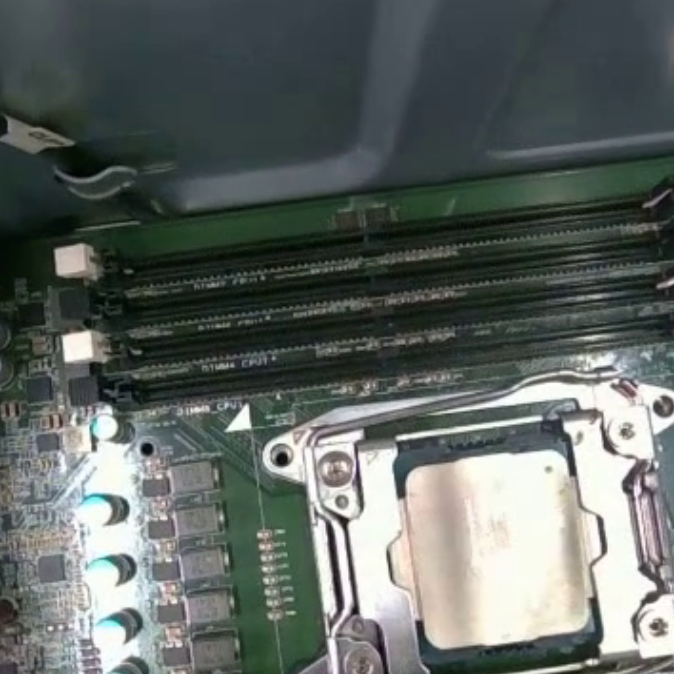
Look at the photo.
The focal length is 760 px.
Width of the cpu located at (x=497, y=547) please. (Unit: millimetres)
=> Approx. 42 millimetres
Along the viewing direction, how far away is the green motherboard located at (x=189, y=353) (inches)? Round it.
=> Approx. 7 inches
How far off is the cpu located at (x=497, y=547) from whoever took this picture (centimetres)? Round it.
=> Approx. 18 centimetres
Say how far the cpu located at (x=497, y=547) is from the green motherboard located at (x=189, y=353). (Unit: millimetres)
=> Approx. 88 millimetres
